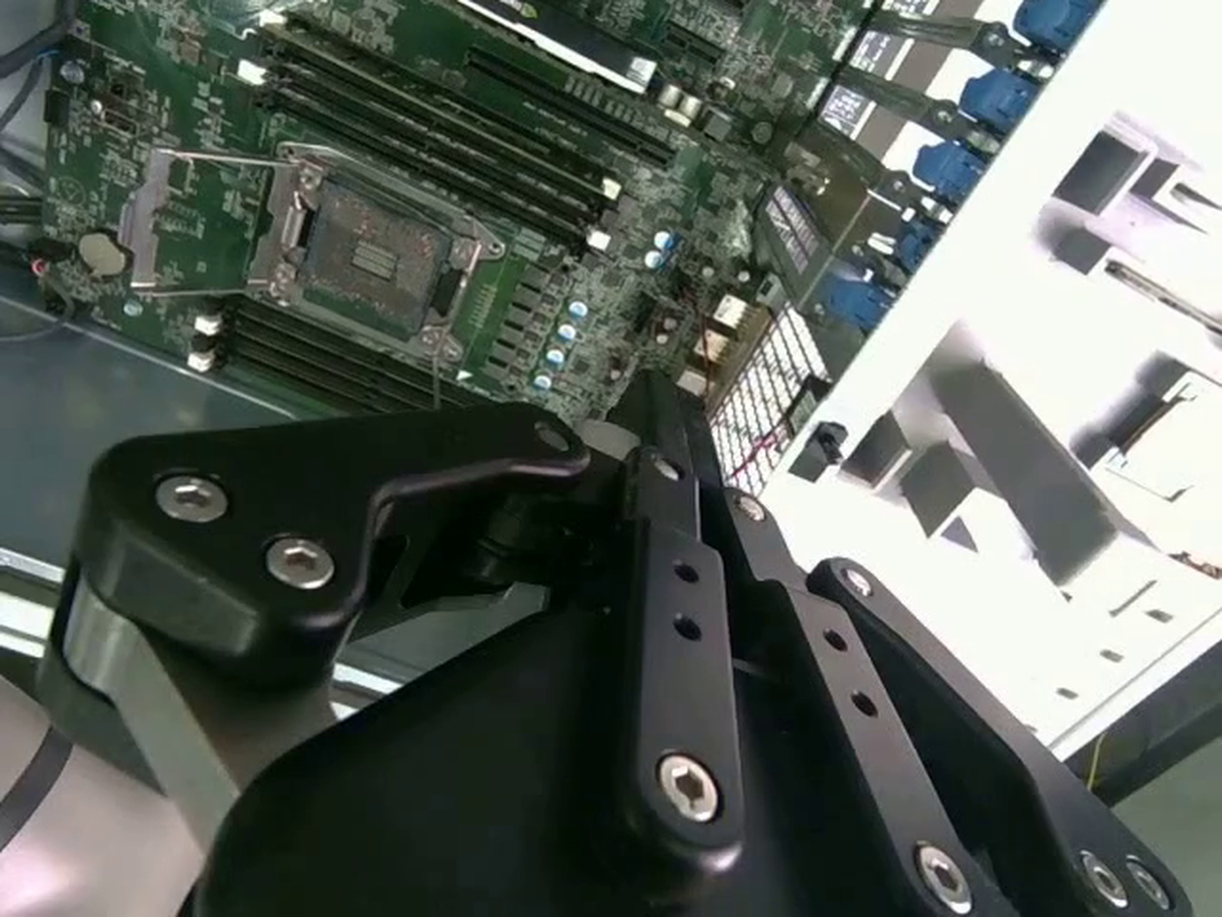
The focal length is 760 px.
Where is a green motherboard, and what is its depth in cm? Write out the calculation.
Position in the image: (346, 205)
Opposite edges: (46, 210), (755, 210)
Span in the image = 755 - 46 = 709 px
Physical span ≈ 31.5 cm
Distance = focal length × physical span / span in the image = 760 × 31.5 / 709 = 33.8 cm
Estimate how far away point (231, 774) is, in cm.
6.1
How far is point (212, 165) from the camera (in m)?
0.32
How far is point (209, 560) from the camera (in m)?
0.07
